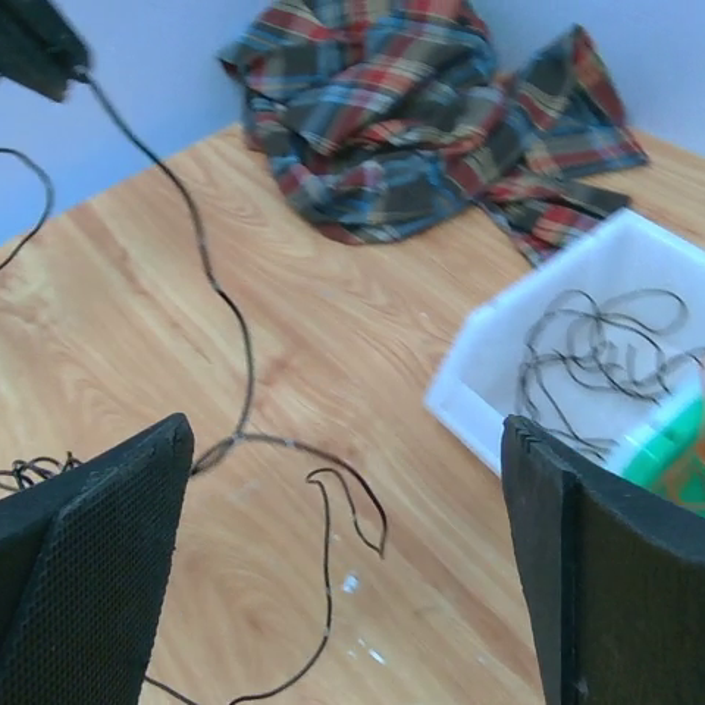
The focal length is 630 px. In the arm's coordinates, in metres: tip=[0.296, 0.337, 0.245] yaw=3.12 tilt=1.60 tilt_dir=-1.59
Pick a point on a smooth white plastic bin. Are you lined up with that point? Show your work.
Smooth white plastic bin: at (632, 256)
Spot straight below the gripper: (404, 689)
Error right in the image ≈ 0.162 m
Error up in the image ≈ 0.243 m
Image right, in the arm's axes = (cos(yaw), sin(yaw)) = (cos(3.12), sin(3.12)) = (-1.000, 0.022)
Image up, in the arm's axes = (-sin(yaw), cos(yaw)) = (-0.022, -1.000)
Move = error right · image right + error up · image up = 0.162 · (-1.000, 0.022) + 0.243 · (-0.022, -1.000) = (-0.167, -0.239) m
New position = tip + move = (0.296, 0.337) + (-0.167, -0.239) = (0.129, 0.098) m
Length of the move = √((-0.167)² + (-0.239)²) = 0.292 m
Lined up (within 0.02 m)? 0.292 ≥ 0.02, so no
